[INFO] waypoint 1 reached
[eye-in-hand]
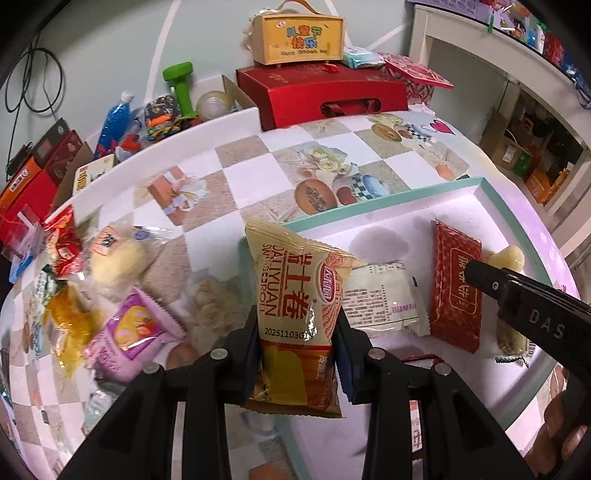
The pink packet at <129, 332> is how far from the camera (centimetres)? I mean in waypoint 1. about 13.1 centimetres
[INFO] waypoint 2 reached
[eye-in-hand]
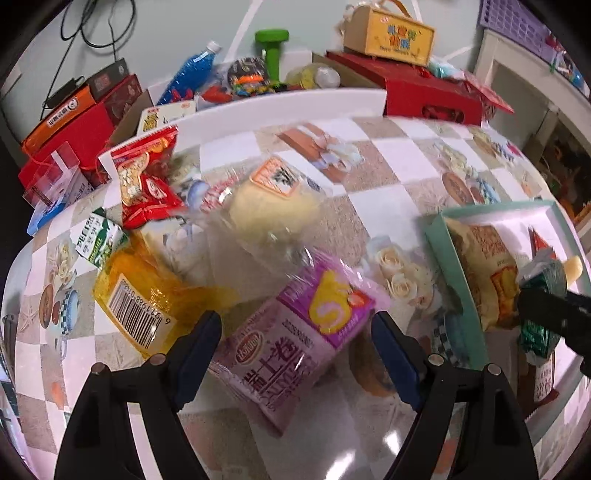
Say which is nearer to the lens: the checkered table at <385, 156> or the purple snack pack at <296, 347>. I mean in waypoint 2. the purple snack pack
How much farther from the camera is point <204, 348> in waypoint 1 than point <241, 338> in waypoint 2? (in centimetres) 5.3 centimetres
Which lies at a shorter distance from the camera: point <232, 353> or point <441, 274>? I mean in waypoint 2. point <232, 353>
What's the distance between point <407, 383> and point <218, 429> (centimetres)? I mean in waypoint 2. about 11.6 centimetres
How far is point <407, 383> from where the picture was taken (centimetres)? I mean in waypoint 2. about 6.7 centimetres
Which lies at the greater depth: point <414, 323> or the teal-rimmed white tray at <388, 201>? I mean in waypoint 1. the teal-rimmed white tray at <388, 201>
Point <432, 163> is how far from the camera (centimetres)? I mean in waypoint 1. about 25.0 centimetres
